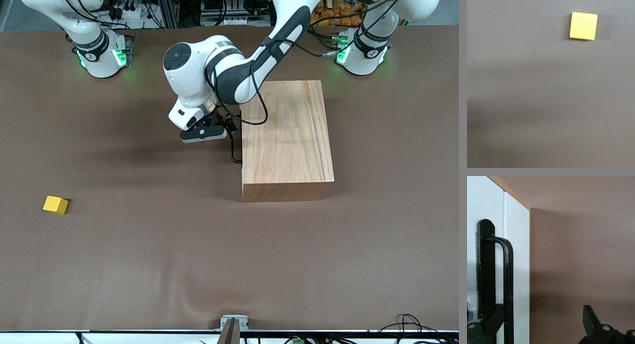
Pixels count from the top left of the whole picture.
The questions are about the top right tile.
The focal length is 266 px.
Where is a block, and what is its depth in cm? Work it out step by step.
Pixel: (583, 26)
Edge pixels: (582, 39), (585, 13)
Apparent size = √((585 - 582)² + (39 - 13)²) = 26 px
True size ≈ 5.0 cm
Distance = focal length · true size / apparent size = 266 · 5.0 / 26 = 51.2 cm
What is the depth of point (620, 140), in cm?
63.5
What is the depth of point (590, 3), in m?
0.556
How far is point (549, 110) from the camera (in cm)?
61.9
